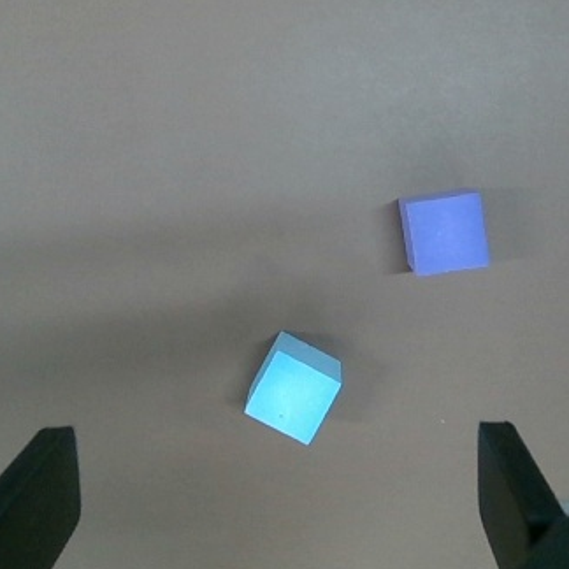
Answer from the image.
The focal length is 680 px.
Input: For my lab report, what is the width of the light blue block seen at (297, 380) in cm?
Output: 6.3
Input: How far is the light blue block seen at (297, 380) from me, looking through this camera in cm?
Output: 55.1
